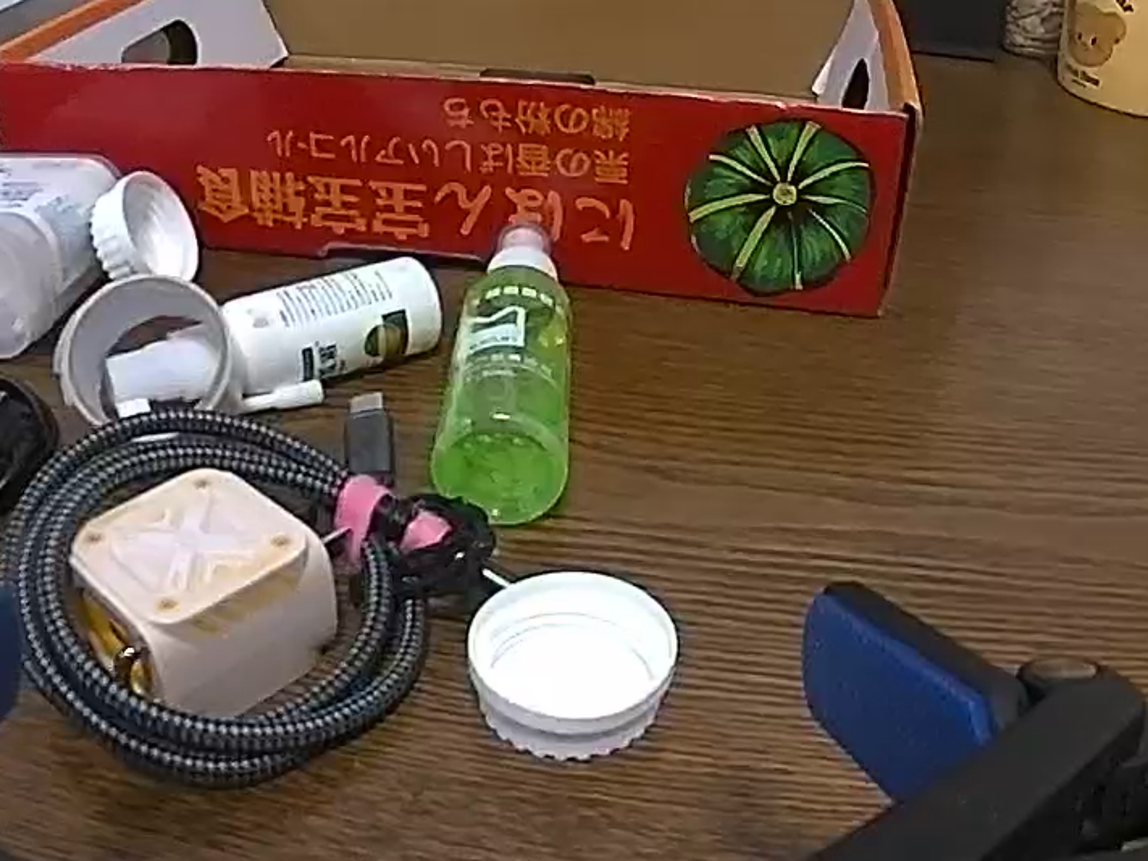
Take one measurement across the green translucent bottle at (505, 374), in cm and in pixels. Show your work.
Physical size ≈ 2.9 cm
Edges: (449, 374), (569, 376)
Apparent size = √((569 − 449)² + (376 − 374)²) = 120 px
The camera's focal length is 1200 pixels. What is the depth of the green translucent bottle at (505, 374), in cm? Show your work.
Distance from the camera = focal length × physical size ÷ apparent size = 1200 × 2.9 ÷ 120 = 29.0 cm
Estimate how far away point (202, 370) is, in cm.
32.3
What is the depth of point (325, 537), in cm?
25.7
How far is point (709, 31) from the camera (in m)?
0.56
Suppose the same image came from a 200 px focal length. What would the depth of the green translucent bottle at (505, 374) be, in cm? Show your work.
Distance from the camera = focal length × physical size ÷ apparent size = 200 × 2.9 ÷ 120 = 4.8 cm
